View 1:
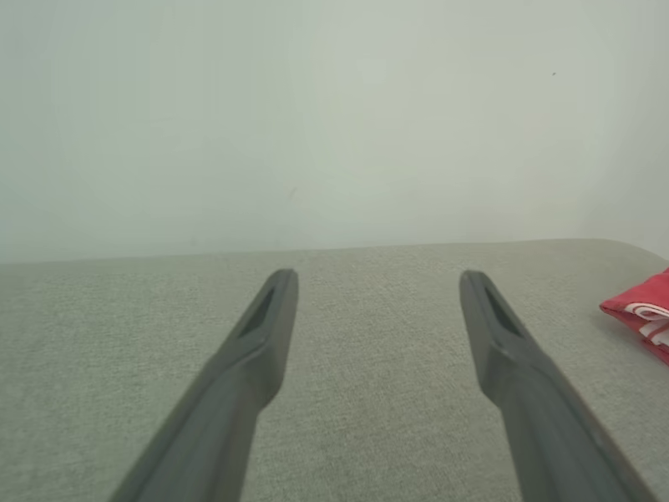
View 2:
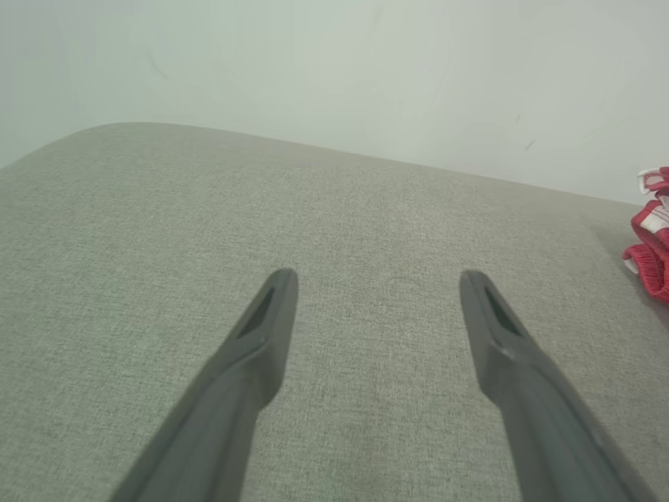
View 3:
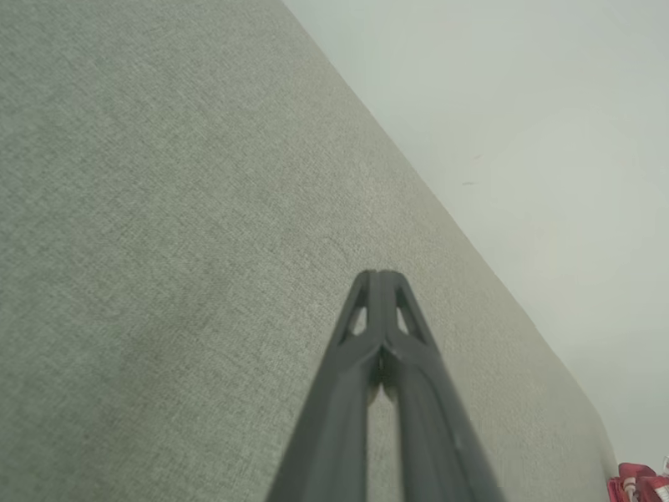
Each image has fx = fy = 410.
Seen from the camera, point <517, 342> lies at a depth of 17.1 in.
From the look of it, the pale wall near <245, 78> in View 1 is 18.7 in from the camera.
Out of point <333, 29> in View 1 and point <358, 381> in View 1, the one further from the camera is point <333, 29> in View 1.
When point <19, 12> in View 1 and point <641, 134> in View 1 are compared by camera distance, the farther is point <641, 134> in View 1.
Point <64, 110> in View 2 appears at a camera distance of 27.5 in.
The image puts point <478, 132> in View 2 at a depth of 24.8 in.
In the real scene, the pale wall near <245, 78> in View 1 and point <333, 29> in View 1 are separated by 4.7 in, point to point.
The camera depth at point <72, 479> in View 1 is 6.2 in.
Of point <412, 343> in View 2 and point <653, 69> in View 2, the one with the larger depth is point <653, 69> in View 2.
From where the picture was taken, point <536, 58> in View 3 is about 21.4 in away.
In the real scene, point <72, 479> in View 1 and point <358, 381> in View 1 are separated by 5.3 in, point to point.
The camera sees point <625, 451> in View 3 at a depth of 39.1 in.
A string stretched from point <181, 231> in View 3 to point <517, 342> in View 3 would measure 15.2 in.
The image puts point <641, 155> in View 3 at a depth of 23.0 in.
